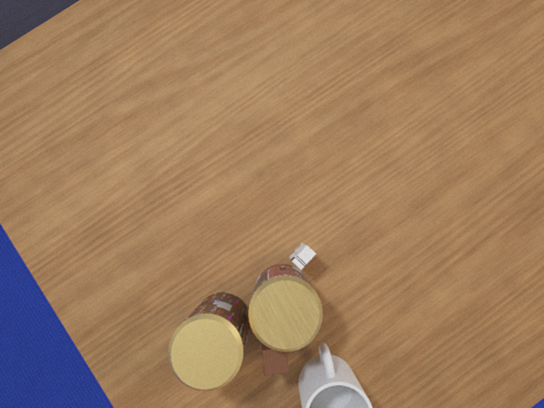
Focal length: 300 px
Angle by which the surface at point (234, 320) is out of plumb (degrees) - 1°
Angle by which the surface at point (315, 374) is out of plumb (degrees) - 0°
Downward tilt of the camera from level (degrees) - 85°
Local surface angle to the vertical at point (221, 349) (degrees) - 90°
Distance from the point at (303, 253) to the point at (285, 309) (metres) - 0.08 meters
